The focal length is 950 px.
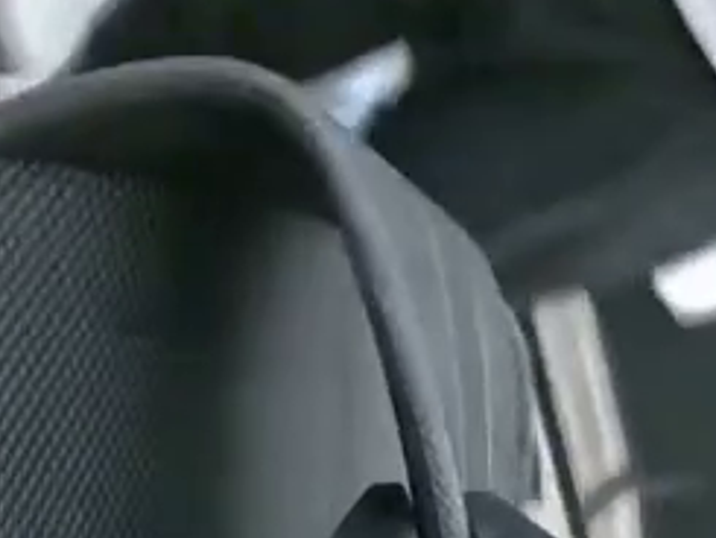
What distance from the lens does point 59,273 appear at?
15.4cm

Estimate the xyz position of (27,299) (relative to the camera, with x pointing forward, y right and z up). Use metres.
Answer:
(0.151, -0.053, -0.005)

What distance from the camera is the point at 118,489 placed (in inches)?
6.09

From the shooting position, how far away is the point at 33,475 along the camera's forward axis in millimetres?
148

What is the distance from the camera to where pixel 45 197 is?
0.503 ft

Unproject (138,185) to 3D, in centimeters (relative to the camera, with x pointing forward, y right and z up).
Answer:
(16.0, -3.7, 1.4)

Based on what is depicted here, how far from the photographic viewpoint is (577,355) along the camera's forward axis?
2.081 m

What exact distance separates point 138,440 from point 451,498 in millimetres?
81

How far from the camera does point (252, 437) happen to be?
6.59 inches

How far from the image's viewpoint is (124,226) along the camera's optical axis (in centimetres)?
15.9

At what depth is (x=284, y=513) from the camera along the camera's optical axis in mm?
168

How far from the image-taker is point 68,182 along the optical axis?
155 millimetres

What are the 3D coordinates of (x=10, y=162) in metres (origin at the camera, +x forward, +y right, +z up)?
(0.152, -0.055, 0.017)
